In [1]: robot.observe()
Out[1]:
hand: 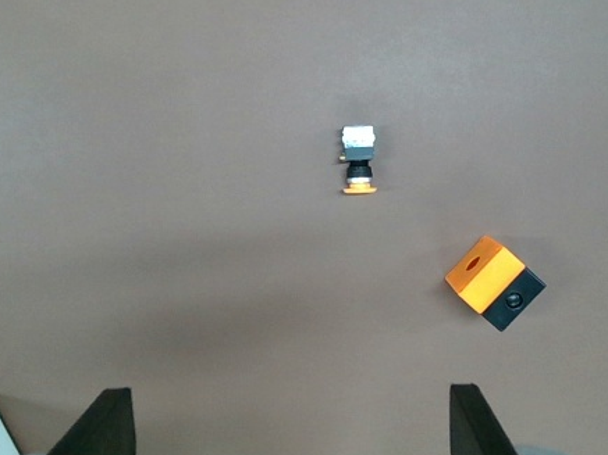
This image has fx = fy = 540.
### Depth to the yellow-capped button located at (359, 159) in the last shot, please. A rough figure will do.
60 centimeters

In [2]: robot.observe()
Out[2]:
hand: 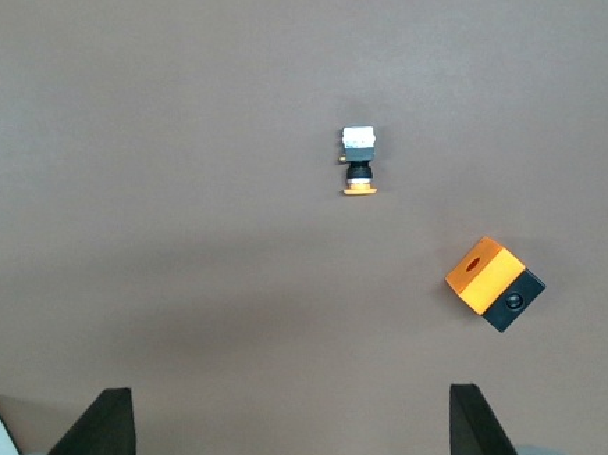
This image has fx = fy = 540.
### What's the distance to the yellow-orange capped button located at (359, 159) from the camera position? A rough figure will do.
60 centimeters

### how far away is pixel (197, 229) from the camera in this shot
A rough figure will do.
65 centimeters

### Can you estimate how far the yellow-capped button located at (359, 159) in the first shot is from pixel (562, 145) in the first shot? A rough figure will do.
24 centimeters

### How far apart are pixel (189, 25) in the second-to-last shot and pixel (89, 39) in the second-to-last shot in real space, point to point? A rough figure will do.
12 centimeters

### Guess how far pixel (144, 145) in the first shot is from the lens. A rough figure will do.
64 centimeters

